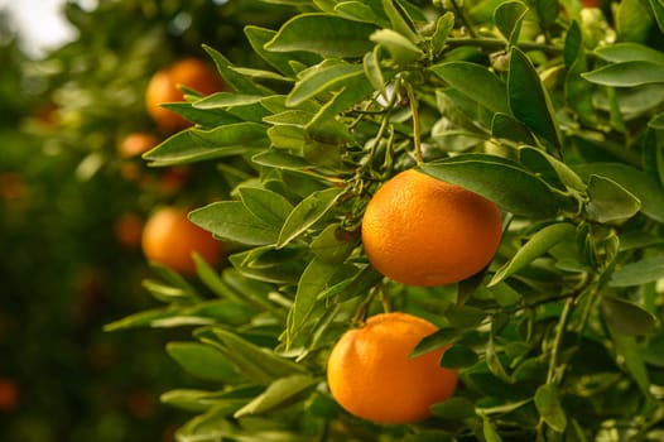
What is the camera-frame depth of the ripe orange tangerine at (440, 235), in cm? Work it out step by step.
Opposite edges: (361, 228), (502, 228)
Actual size parallel to the image plane ≈ 6.3 cm
Size in the image = 502 − 361 = 141 px
Focal length ≈ 2140 px
Depth = focal length × actual size ÷ size in the image = 2140 × 6.3 ÷ 141 = 95.6 cm
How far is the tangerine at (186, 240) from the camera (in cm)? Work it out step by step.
Opposite edges: (141, 244), (221, 244)
Actual size parallel to the image plane ≈ 6.2 cm
Size in the image = 221 − 141 = 80 px
Depth = focal length × actual size ÷ size in the image = 2140 × 6.2 ÷ 80 = 165.8 cm
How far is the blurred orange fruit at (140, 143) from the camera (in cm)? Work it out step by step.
Opposite edges: (120, 154), (155, 137)
Actual size parallel to the image plane ≈ 3.1 cm
Size in the image = √((155 − 120)² + (154 − 137)²) = 39 px
Depth = focal length × actual size ÷ size in the image = 2140 × 3.1 ÷ 39 = 170.1 cm
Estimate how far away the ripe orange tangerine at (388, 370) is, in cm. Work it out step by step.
Opposite edges: (326, 372), (457, 372)
Actual size parallel to the image plane ≈ 6.2 cm
Size in the image = 457 − 326 = 131 px
Depth = focal length × actual size ÷ size in the image = 2140 × 6.2 ÷ 131 = 101.3 cm
